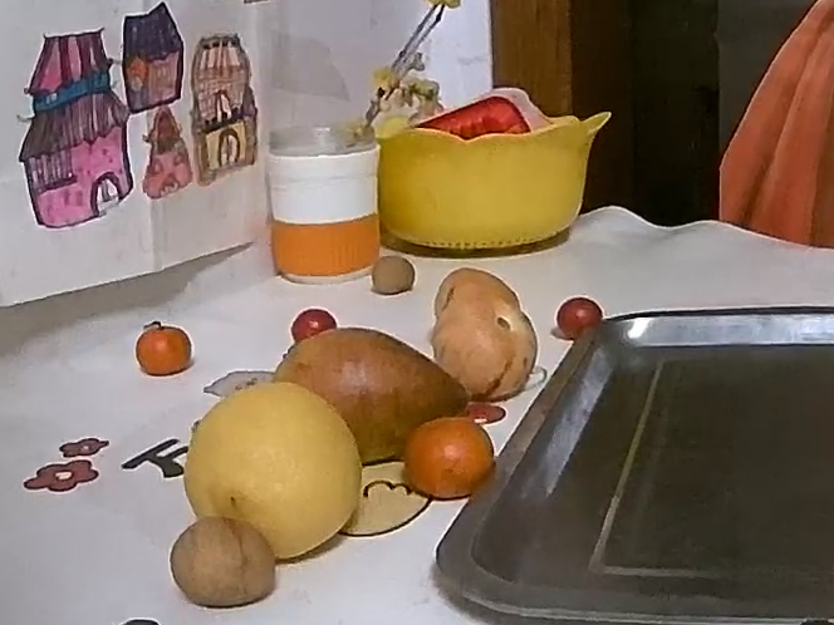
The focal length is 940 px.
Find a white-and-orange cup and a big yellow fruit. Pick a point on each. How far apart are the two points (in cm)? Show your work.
White-and-orange cup: at (318, 175), depth ≈ 63.8 cm
Big yellow fruit: at (276, 464), depth ≈ 27.4 cm
Difference in the image plane ≈ 18.5 cm
Depth difference = 63.8 - 27.4 = 36.4 cm
Total distance = sqrt(difference in the image plane^2 + depth difference^2) = sqrt(18.5^2 + 36.4^2) = 40.8 cm
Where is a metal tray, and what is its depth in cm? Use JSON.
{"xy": [751, 464], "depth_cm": 35.2}
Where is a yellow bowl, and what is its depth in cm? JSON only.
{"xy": [500, 192], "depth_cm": 68.9}
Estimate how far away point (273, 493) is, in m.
0.27
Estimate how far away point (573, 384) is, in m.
0.43
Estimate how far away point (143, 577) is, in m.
0.29
